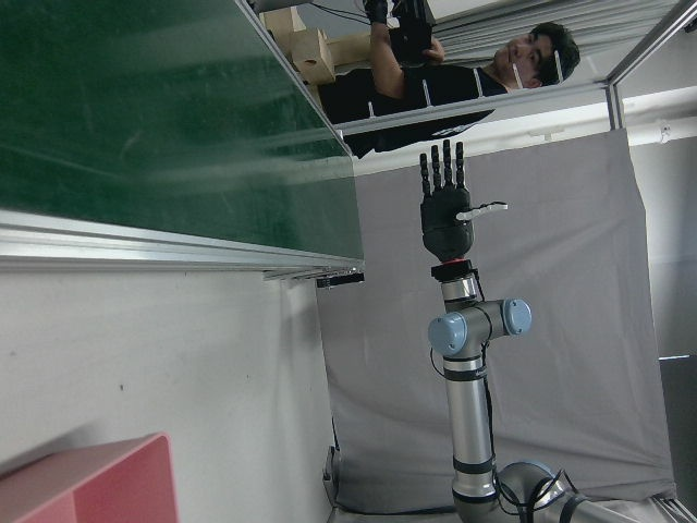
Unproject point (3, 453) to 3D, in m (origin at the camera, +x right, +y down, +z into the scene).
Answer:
(-0.283, 0.158, 0.409)

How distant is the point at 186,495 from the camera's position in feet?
2.200

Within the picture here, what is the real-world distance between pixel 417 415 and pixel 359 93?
112.7 centimetres

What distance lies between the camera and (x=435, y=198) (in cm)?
112.1

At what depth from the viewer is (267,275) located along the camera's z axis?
108.4cm

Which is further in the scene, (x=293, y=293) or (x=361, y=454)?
(x=361, y=454)

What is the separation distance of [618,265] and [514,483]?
2.274 feet

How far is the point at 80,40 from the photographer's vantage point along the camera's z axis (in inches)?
9.99

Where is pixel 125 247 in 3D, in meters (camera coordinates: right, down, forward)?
(-0.123, -0.007, 0.275)

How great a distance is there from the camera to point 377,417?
1493mm

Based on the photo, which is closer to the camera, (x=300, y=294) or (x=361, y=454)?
(x=300, y=294)

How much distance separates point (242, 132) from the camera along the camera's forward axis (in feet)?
1.584

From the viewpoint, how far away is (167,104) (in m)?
0.341

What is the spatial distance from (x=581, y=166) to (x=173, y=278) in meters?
1.161

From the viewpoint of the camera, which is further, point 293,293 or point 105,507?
point 293,293

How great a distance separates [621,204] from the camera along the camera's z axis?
1.381m

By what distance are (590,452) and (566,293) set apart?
0.441 metres

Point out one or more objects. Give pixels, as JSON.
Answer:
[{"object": "person", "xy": [463, 89]}]
